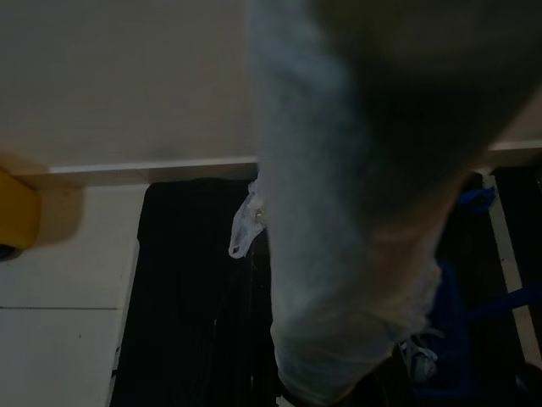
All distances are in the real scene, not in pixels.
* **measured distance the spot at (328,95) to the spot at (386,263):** 2cm
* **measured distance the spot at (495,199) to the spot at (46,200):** 113cm
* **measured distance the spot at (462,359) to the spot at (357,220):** 71cm
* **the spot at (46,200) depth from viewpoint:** 92cm
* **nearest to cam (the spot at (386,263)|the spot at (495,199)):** the spot at (386,263)
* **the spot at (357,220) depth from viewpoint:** 4cm
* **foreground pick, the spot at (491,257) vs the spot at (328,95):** the spot at (328,95)
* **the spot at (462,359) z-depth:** 61cm
